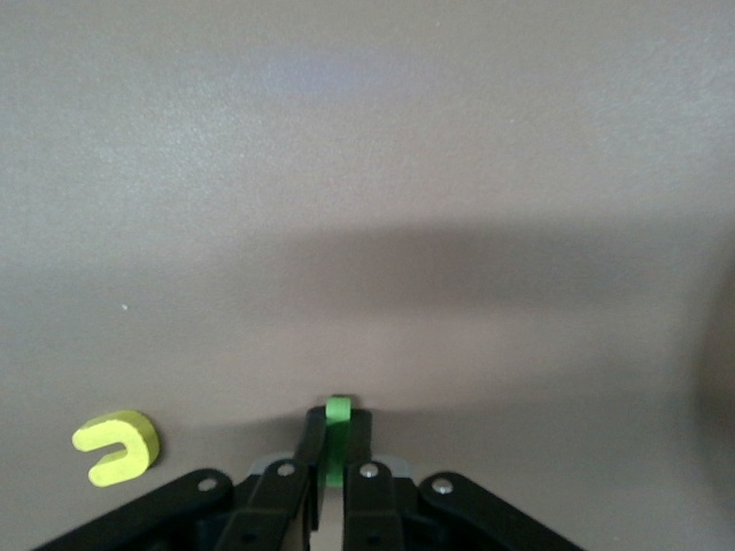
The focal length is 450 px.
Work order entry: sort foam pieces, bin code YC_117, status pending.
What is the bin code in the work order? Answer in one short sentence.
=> The bin code is YC_117.
Tell me the distance from the viewpoint to the point at (419, 137). Give it in cm. A rough figure will do.
=> 14
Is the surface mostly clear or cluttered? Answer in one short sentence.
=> The surface is mostly clear.
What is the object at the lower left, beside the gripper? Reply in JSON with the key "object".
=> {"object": "yellow U-shaped piece"}
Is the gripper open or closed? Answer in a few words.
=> Closed on an object
In this picture, how far from the camera is the thin green bar at (338, 427)? Give it in cm. A rough figure will do.
=> 15
